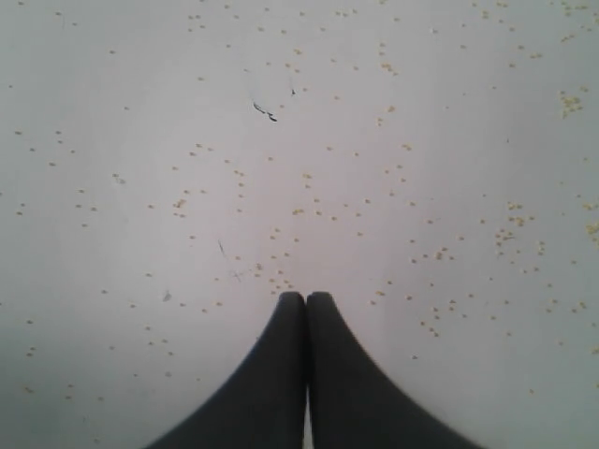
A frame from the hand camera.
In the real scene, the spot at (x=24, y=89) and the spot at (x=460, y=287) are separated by 23.5cm, point to point.
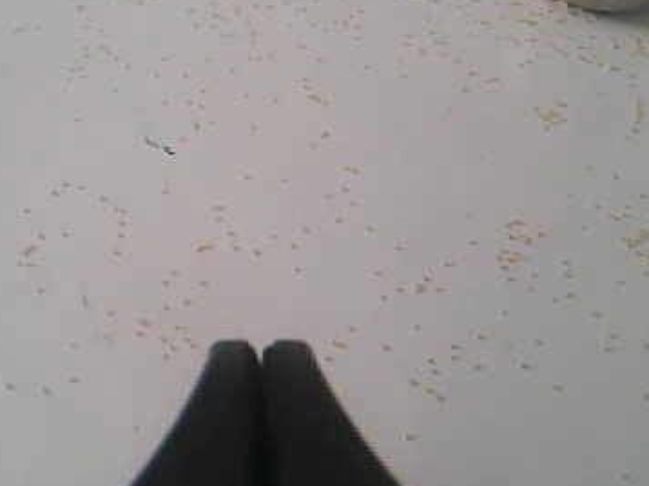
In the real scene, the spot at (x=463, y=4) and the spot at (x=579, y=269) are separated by 13.9cm, point to point.
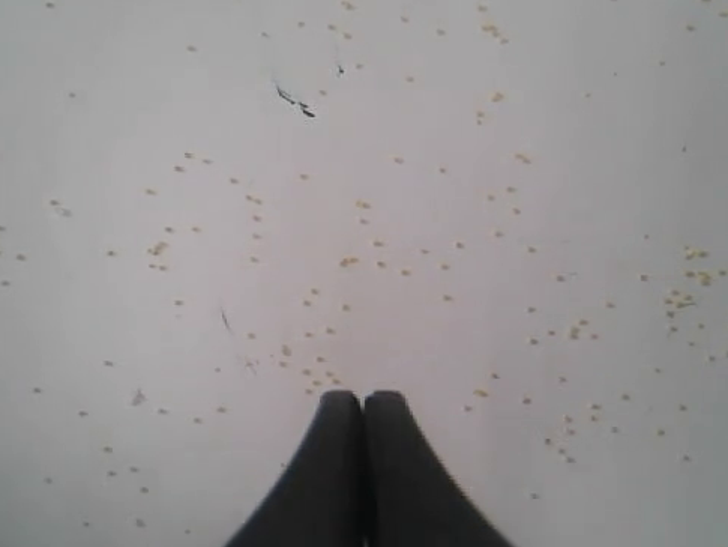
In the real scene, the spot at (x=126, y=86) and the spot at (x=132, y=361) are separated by 8.5cm, point to point.
